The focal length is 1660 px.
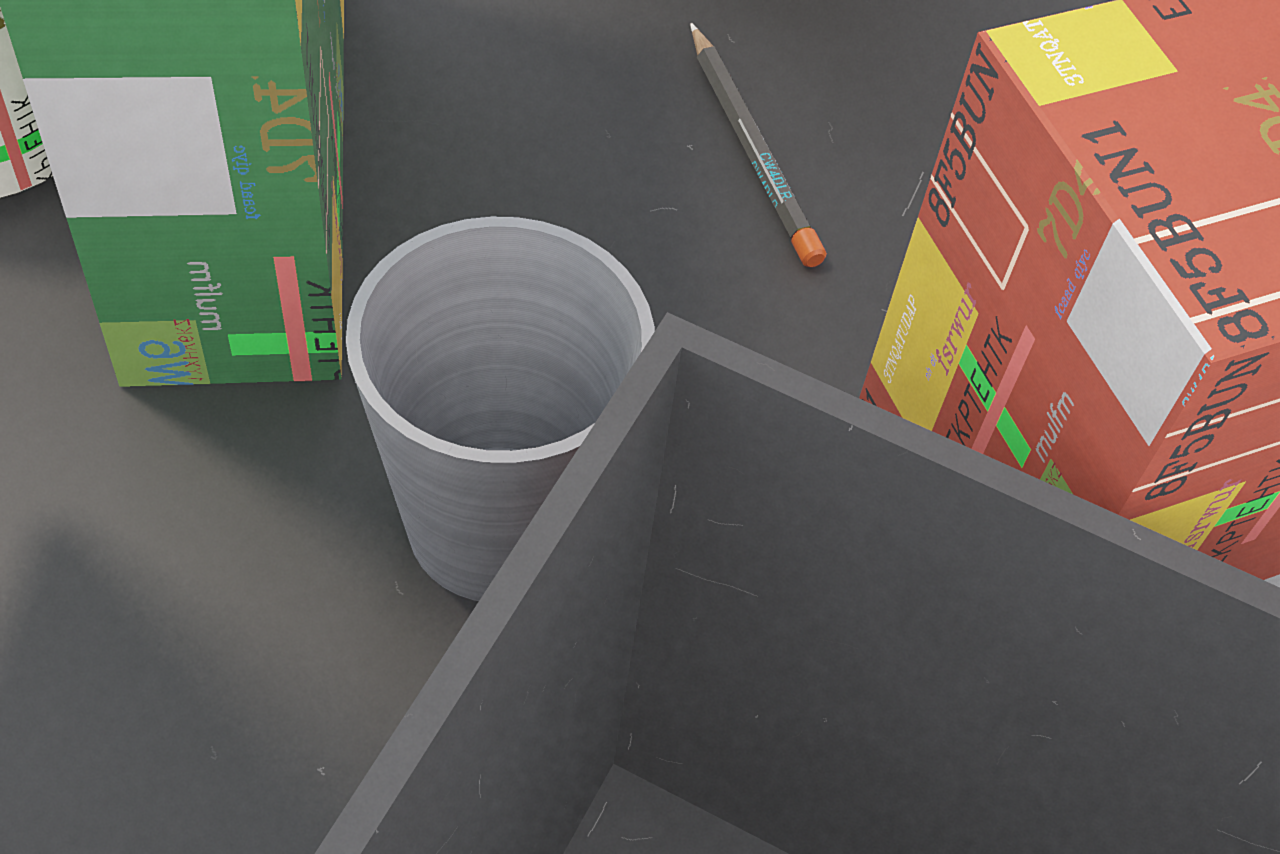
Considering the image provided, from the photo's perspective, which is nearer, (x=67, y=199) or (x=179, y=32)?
(x=179, y=32)

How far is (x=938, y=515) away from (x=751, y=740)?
10.8 cm

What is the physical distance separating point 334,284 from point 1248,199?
10.28 inches

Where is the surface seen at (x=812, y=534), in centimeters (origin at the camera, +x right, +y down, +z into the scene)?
(2.9, 1.8, 28.3)

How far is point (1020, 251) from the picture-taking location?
10.47 inches

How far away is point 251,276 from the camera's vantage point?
0.417 m

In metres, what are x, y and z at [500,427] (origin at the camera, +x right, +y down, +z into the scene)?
(-0.037, 0.000, 0.439)

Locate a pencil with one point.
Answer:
(759, 153)

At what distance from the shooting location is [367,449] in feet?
1.464

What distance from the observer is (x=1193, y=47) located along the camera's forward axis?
0.261 m

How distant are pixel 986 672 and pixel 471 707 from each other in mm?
101

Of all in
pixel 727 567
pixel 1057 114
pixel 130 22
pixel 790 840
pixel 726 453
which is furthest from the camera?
pixel 790 840

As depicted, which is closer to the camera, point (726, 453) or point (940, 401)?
point (726, 453)

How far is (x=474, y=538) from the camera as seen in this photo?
1.270ft

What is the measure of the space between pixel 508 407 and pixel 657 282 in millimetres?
76

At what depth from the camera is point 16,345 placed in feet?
1.497

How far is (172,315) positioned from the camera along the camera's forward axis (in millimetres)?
427

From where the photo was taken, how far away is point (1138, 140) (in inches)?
9.78
